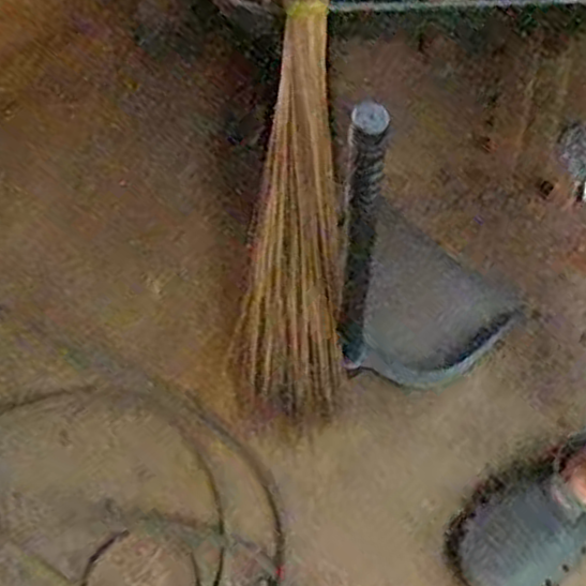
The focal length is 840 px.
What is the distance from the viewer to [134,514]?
104.0 centimetres

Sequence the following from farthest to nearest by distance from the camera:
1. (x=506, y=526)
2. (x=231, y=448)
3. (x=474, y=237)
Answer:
1. (x=474, y=237)
2. (x=231, y=448)
3. (x=506, y=526)

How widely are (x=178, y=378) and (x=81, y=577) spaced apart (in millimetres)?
251

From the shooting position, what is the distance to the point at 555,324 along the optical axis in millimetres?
1128

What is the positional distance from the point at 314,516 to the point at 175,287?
360 mm

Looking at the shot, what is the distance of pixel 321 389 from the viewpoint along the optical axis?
106.5 centimetres

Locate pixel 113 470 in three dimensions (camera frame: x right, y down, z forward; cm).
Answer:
(-21.9, 21.8, 106.9)

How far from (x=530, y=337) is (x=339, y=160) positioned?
381 mm

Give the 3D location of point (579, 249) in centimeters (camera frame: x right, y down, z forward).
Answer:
(42.8, -6.6, 122.8)

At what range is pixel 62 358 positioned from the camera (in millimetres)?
1136

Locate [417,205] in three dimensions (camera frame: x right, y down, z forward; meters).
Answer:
(0.163, -0.115, 1.088)

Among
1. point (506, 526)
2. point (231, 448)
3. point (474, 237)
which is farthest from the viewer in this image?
point (474, 237)

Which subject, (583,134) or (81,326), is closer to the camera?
(81,326)

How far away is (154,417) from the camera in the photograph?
1066mm

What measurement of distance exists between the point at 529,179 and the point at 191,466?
2.094 ft

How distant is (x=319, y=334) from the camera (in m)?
1.047

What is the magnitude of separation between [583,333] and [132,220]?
0.614m

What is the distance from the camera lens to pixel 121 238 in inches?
43.66

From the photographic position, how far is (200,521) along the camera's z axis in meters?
1.028

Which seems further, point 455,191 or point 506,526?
point 455,191

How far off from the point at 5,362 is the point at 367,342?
1.487ft

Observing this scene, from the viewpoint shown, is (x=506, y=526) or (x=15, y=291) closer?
(x=506, y=526)

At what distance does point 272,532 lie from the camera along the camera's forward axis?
1020 mm
